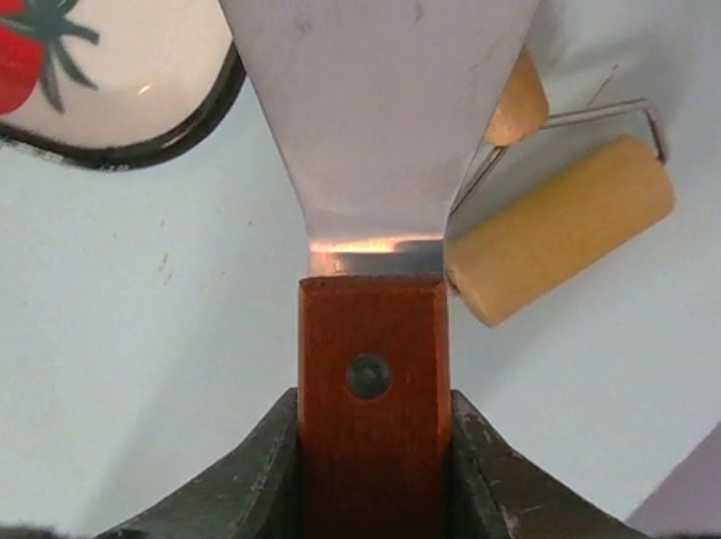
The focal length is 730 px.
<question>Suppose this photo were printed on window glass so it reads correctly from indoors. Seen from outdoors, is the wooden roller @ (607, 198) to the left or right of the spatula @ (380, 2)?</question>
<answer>Left.</answer>
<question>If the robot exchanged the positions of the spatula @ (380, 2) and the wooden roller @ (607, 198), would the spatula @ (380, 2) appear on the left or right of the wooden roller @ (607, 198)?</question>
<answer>Right.</answer>
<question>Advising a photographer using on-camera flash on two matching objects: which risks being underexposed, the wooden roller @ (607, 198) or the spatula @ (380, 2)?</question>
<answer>The wooden roller.</answer>
